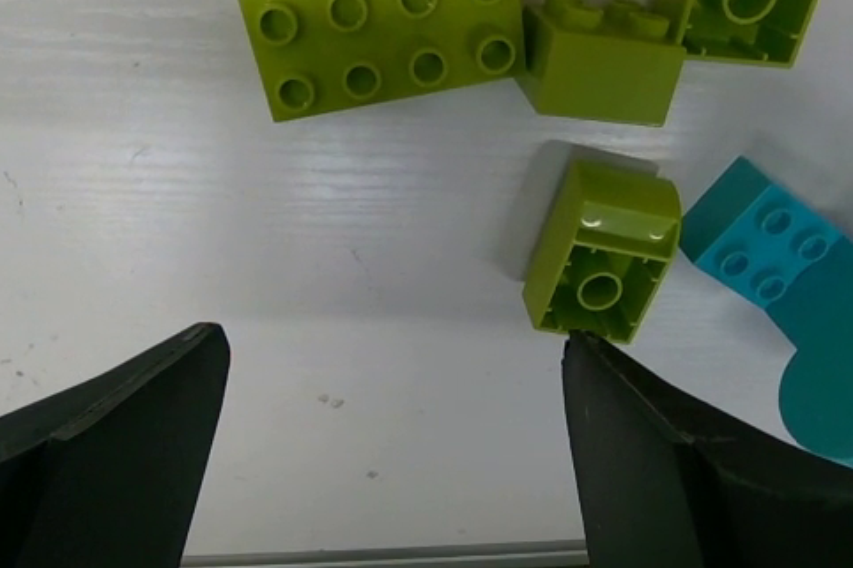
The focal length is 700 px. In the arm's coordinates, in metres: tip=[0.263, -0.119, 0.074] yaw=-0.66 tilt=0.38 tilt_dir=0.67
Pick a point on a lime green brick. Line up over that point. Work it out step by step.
Lime green brick: pixel (609, 239)
Going straight down, the gripper lands at: (374, 212)
Gap right in the picture ≈ 0.063 m
Gap up in the picture ≈ 0.000 m
Picture right, in the arm's axes = (cos(yaw), sin(yaw)) = (cos(-0.66), sin(-0.66)) = (0.790, -0.613)
Picture up, in the arm's axes = (-sin(yaw), cos(yaw)) = (0.613, 0.790)
Move = gap right × picture right + gap up × picture up = 0.063 × (0.790, -0.613) + 0.000 × (0.613, 0.790) = (0.050, -0.039) m
Target = tip + move = (0.263, -0.119) + (0.050, -0.039) = (0.313, -0.158) m
Length of the move = √(0.050² + (-0.039)²) = 0.063 m
Already lined up (within 0.02 m)? 0.063 ≥ 0.02, so no
